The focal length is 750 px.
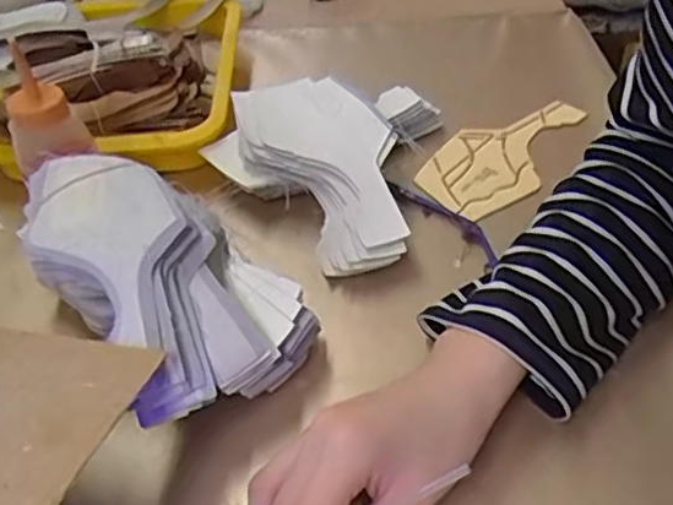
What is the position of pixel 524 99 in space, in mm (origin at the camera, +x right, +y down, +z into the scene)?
(156, -127, 620)

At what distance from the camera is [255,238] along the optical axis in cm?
52.6

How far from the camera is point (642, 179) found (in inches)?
16.77

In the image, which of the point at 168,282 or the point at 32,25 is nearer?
the point at 168,282

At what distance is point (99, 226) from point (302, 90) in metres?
0.215

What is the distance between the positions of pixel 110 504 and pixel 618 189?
325 mm

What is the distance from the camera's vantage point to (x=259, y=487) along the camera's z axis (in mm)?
349

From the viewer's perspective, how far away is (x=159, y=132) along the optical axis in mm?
549

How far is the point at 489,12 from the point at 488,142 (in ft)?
0.724

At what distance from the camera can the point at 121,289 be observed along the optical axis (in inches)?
14.82

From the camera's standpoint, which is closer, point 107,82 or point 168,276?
point 168,276

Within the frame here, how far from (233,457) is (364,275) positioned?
145mm

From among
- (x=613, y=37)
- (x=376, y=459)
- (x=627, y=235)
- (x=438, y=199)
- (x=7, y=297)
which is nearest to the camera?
(x=376, y=459)

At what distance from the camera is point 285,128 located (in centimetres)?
52.8

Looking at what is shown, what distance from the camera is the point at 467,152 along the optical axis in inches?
22.57

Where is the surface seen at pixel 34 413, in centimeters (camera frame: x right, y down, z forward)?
(-13.1, 7.0, 33.0)

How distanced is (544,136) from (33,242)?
1.254 ft

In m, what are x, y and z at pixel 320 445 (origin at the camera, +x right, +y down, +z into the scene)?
(-0.007, 0.085, 0.331)

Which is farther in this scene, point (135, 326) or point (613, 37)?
point (613, 37)

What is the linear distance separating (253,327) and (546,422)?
0.543ft

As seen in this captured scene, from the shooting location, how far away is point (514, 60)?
26.35 inches

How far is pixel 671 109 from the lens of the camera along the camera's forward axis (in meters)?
0.389

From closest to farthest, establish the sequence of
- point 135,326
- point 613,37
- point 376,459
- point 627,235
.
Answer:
point 376,459 < point 135,326 < point 627,235 < point 613,37
